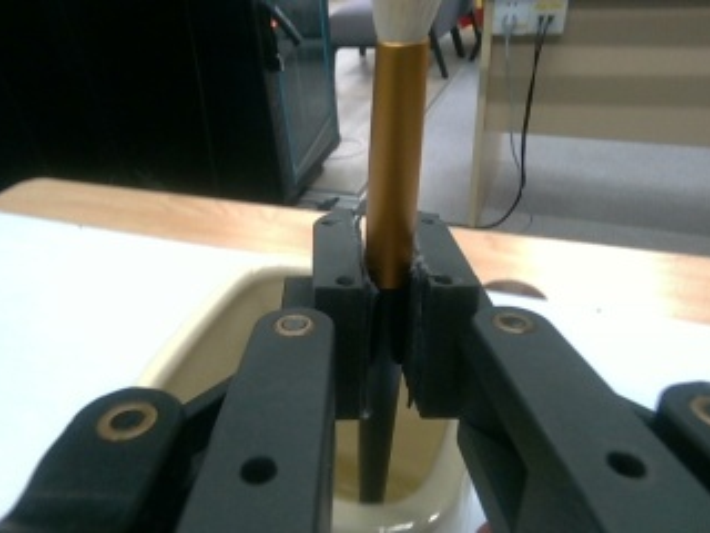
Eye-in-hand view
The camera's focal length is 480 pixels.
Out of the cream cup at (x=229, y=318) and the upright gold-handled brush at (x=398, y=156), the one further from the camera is the cream cup.
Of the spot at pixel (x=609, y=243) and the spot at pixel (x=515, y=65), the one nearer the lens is the spot at pixel (x=515, y=65).
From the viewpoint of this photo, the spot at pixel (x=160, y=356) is 0.123 meters away.
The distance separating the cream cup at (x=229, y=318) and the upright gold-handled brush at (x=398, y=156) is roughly 0.083 meters.
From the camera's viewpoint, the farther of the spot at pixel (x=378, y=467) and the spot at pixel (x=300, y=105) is the spot at pixel (x=300, y=105).
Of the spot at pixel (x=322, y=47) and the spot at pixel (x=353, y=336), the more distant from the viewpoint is the spot at pixel (x=322, y=47).
